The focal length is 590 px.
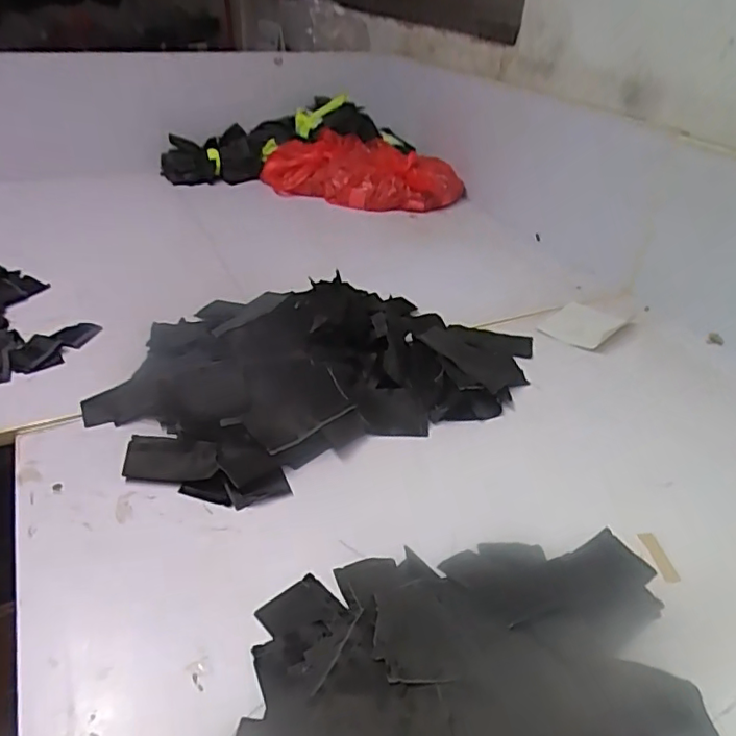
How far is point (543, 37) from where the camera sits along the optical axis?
109.1 cm

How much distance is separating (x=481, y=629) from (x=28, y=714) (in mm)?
310

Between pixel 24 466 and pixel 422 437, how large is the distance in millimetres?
399

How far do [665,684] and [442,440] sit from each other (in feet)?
0.975

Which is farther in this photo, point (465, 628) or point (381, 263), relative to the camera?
point (381, 263)

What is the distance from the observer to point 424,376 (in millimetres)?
674

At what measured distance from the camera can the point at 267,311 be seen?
0.760 metres

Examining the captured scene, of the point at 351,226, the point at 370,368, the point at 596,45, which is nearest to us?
the point at 370,368

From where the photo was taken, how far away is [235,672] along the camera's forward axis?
0.419m

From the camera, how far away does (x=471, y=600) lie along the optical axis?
44.1 centimetres

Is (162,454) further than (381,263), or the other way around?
(381,263)

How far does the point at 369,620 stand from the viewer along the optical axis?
440mm

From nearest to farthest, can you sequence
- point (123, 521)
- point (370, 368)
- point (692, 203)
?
point (123, 521), point (370, 368), point (692, 203)

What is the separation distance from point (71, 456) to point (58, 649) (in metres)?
0.215

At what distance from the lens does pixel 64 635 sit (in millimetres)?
442

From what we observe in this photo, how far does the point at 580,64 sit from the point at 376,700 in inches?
42.95

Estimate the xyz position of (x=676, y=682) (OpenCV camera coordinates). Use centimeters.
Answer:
(21.2, 21.7, 40.8)

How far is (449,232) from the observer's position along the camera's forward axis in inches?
51.34

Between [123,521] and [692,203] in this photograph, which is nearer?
[123,521]

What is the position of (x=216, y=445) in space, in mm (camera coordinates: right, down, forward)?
(-147, 75, 574)

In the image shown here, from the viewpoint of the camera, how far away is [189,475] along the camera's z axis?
1.843 ft

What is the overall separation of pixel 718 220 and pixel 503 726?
0.741m

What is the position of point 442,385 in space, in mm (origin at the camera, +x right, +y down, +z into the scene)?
(84, 19, 665)
